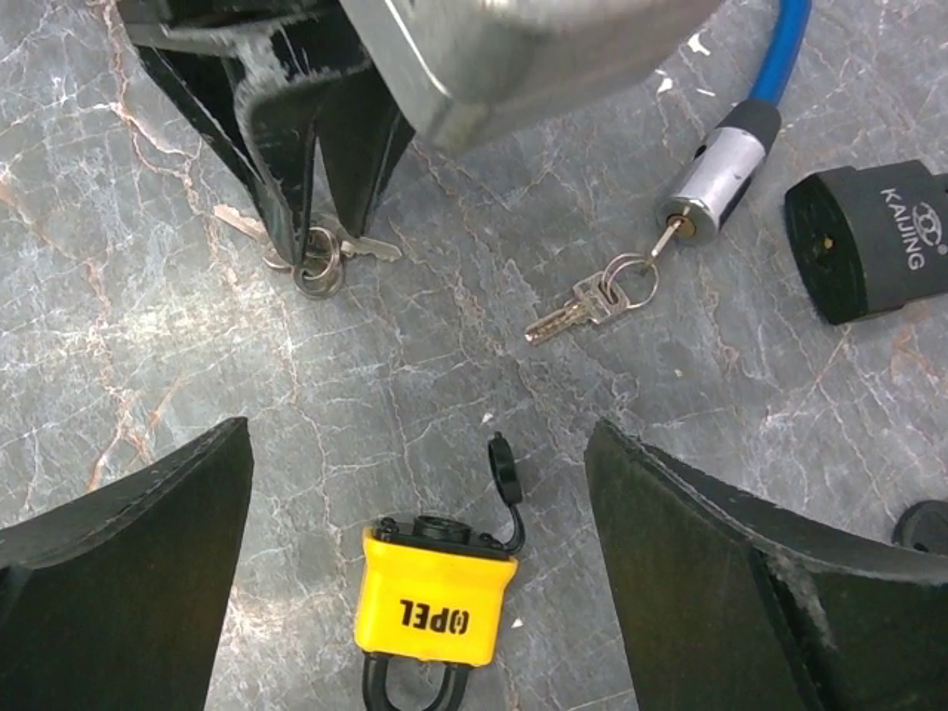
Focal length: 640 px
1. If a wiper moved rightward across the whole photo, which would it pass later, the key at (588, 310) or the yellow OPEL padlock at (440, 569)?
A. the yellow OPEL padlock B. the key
B.
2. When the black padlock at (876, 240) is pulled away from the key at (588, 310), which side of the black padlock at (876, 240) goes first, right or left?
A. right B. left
A.
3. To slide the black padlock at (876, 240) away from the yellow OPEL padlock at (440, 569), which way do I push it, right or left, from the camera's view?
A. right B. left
A.
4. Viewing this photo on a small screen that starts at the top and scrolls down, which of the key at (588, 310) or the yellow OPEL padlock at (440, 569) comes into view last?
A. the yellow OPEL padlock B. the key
A.
